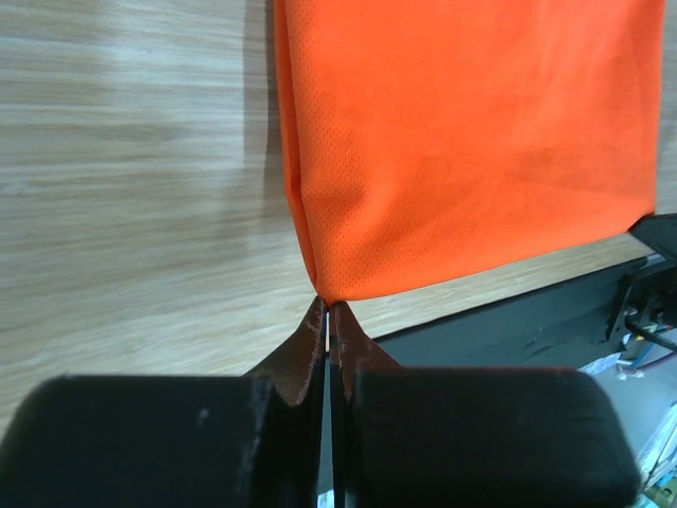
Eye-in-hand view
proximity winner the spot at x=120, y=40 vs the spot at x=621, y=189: The spot at x=120, y=40.
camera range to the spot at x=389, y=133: 16.0 centimeters.
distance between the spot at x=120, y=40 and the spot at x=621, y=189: 25.1 centimeters.
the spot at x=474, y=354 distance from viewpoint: 29.2 centimeters.
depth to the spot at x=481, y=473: 2.9 centimeters.
